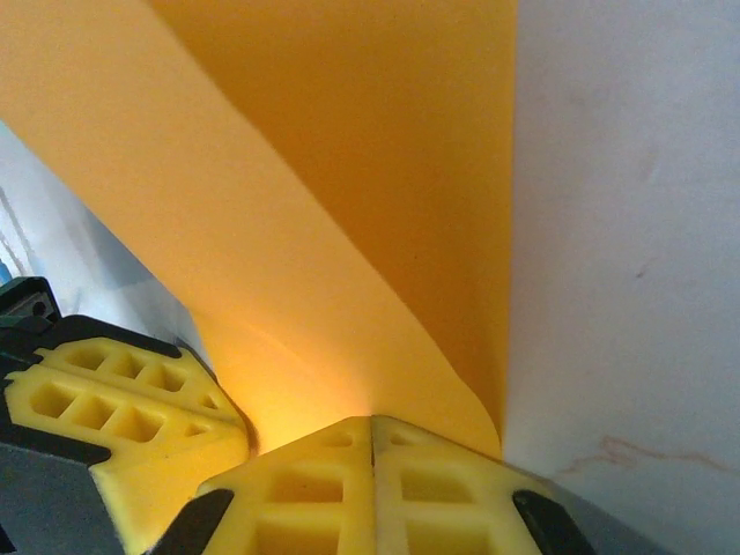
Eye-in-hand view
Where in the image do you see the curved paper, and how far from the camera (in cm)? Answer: (324, 197), 7.2 centimetres
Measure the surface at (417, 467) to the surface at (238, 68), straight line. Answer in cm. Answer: 6.9
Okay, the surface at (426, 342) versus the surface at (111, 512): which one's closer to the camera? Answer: surface at (426, 342)
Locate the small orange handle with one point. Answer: Not in the image
